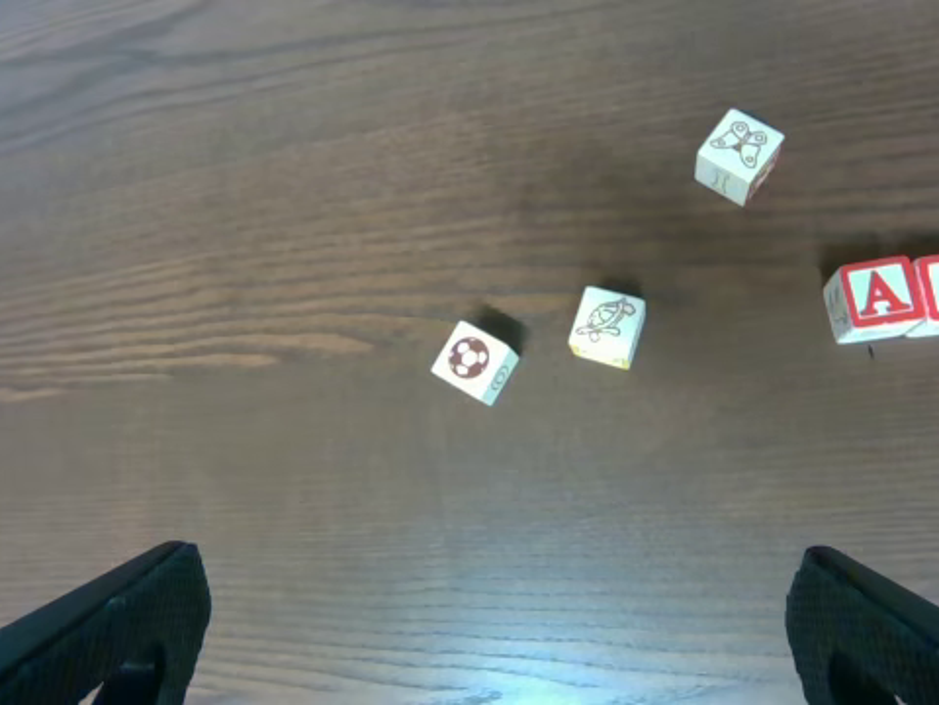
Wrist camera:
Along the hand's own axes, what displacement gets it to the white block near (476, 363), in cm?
It's 0.8 cm left, 7.1 cm down and 21.0 cm forward in the gripper's frame.
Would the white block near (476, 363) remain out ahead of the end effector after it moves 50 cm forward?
no
